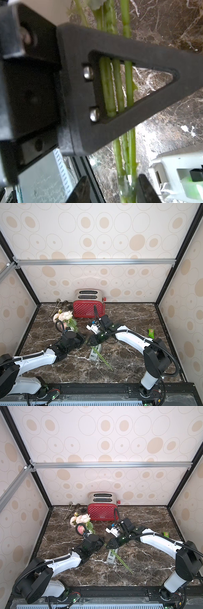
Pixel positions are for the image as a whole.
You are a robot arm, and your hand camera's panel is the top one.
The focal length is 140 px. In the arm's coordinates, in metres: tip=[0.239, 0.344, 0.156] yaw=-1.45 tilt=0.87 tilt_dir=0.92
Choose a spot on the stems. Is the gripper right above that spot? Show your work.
Stems: at (127, 147)
Where the gripper would land: (115, 181)
Offset right in the picture ≈ 0.011 m
Offset up in the picture ≈ 0.024 m
Picture right, in the arm's axes = (cos(yaw), sin(yaw)) = (cos(-1.45), sin(-1.45)) = (0.121, -0.993)
Picture up, in the arm's axes = (-sin(yaw), cos(yaw)) = (0.993, 0.121)
Move = offset right * picture right + offset up * picture up = 0.011 * (0.121, -0.993) + 0.024 * (0.993, 0.121) = (0.025, -0.008) m
Target = tip + move = (0.239, 0.344) + (0.025, -0.008) = (0.264, 0.336) m
Distance to move = sqrt(0.025^2 + (-0.008)^2) = 0.026 m
Lined up (within 0.02 m)? 0.026 >= 0.02, so no
